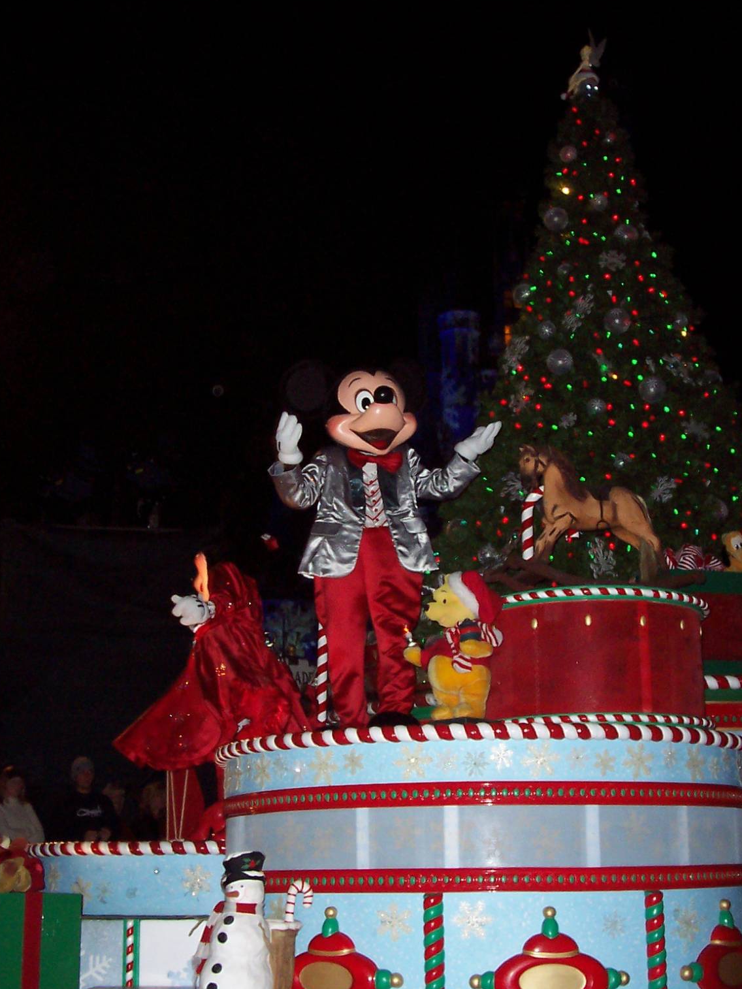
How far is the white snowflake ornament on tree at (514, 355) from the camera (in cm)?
965.6
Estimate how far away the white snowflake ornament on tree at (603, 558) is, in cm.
906.2
